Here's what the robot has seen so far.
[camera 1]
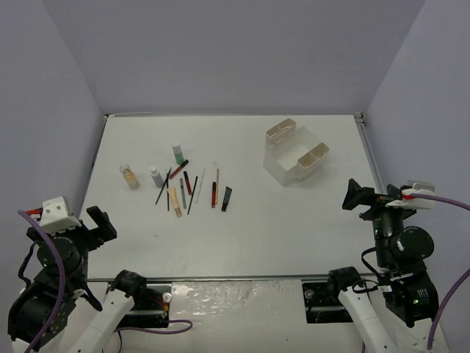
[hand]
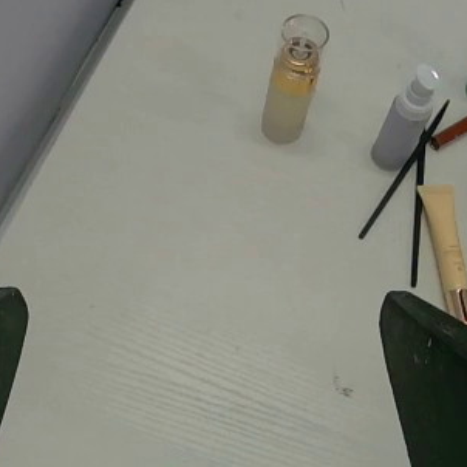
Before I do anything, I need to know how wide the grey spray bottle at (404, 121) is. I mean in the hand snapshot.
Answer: About 0.029 m
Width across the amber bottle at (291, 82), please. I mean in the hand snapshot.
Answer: About 0.034 m
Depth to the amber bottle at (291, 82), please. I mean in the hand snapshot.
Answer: About 0.451 m
